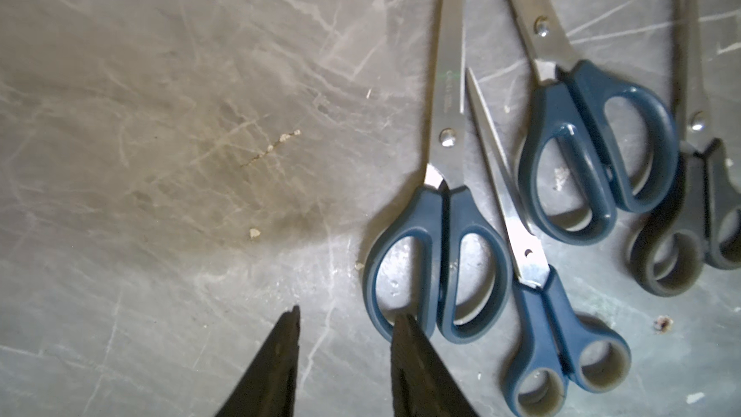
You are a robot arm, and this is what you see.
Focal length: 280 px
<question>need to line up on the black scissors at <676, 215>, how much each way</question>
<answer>Just 15.1 centimetres right and 1.3 centimetres up.</answer>
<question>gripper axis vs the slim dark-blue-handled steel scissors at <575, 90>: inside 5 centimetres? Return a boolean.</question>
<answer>false</answer>
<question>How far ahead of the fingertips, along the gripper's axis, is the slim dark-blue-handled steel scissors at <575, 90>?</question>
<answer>5.2 centimetres more.</answer>
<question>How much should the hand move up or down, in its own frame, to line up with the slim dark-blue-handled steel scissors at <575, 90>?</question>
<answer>Shift 6.3 centimetres up.</answer>
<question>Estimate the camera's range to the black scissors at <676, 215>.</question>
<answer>It's 12.7 centimetres away.</answer>
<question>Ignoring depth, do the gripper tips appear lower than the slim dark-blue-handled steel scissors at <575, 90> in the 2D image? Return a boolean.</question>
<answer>True.</answer>
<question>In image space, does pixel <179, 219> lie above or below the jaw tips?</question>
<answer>Pixel <179, 219> appears above the jaw tips in the picture.</answer>
